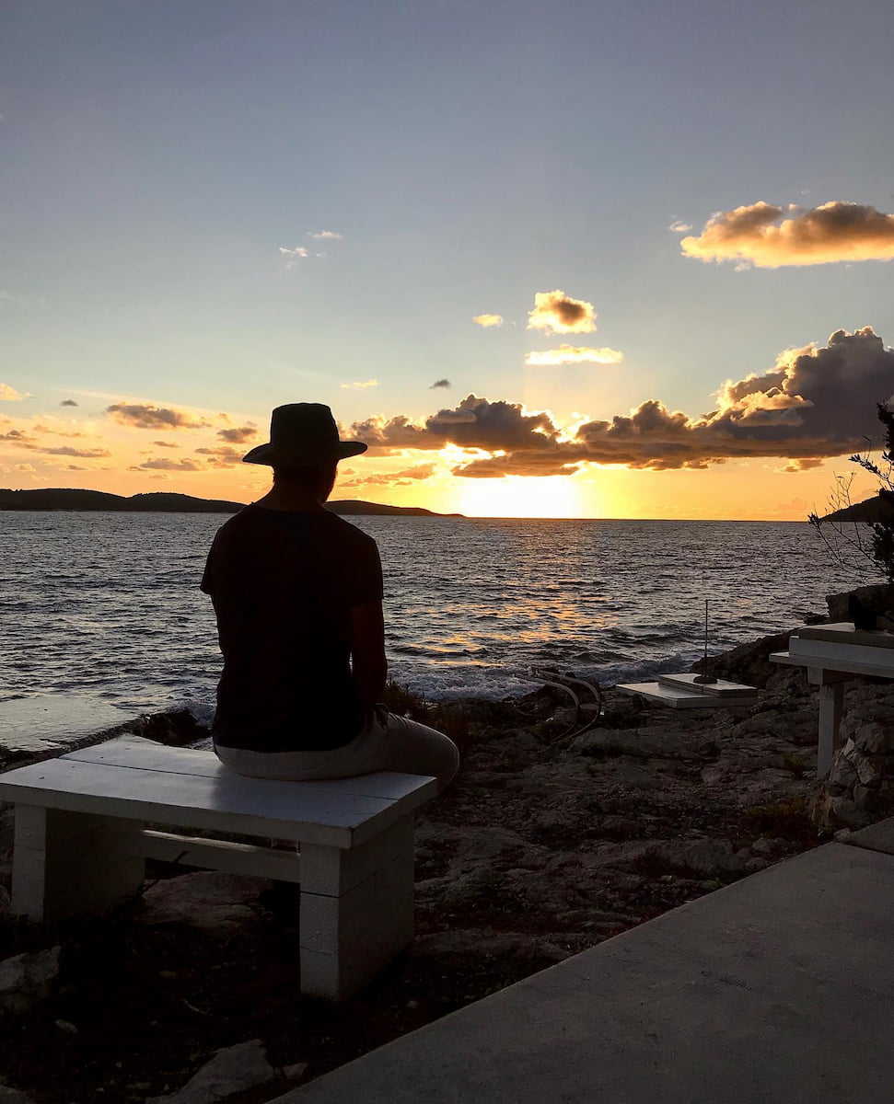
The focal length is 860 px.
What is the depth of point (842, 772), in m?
4.621
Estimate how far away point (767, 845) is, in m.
4.539
